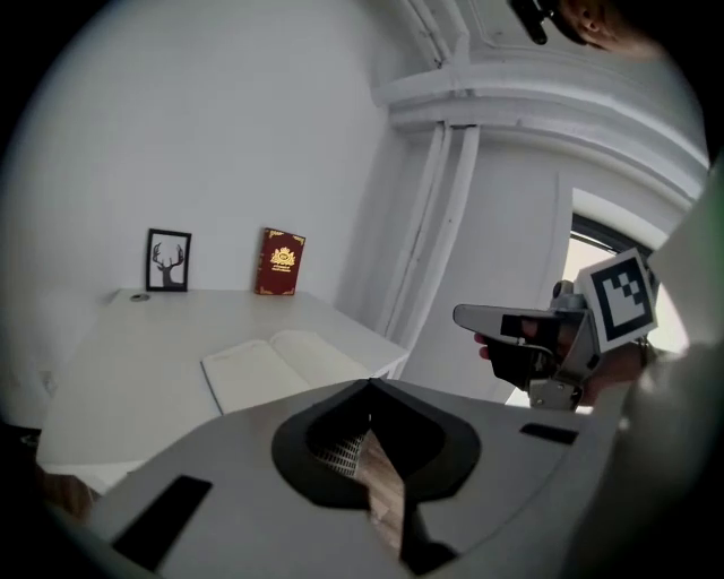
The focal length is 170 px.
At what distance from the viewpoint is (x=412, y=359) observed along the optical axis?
1.046 metres

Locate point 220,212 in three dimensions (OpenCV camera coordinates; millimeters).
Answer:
(-502, -278, 458)

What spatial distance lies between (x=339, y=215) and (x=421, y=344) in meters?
0.891

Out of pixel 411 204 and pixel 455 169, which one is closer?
pixel 455 169

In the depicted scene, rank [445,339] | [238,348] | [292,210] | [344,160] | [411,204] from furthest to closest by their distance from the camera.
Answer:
[411,204] > [445,339] > [344,160] > [292,210] > [238,348]

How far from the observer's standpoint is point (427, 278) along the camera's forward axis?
82.6cm

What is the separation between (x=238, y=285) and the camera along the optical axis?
23.41 inches

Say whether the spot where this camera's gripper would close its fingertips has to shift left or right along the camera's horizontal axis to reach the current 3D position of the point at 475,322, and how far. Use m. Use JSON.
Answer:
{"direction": "right", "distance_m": 0.104}

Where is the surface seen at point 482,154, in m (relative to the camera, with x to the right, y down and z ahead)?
(0.731, -0.854, 0.761)

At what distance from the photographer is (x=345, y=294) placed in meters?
1.089

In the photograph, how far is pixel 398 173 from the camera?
1074mm

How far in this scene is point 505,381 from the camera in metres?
0.709

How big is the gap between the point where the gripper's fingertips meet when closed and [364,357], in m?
0.350

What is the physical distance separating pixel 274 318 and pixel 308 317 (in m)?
0.120

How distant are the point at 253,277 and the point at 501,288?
117.9 centimetres

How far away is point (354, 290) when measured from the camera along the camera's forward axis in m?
1.143

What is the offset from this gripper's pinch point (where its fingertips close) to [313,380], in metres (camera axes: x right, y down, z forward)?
(-0.101, 0.111, 0.179)

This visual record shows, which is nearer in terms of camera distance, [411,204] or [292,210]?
[292,210]

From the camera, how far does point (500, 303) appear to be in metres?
0.754

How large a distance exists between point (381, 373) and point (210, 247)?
69.5 centimetres

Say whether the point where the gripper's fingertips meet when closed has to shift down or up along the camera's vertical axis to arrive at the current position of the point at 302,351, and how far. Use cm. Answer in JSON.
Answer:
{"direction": "down", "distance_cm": 7.8}

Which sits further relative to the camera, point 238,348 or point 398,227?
point 398,227

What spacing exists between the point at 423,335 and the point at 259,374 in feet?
3.057

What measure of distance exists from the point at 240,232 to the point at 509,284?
124.1cm

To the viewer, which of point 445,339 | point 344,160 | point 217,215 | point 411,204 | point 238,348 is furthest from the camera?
point 411,204

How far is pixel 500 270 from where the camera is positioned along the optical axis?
75.6cm

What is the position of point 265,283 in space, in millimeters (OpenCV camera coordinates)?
(-405, -35, 641)
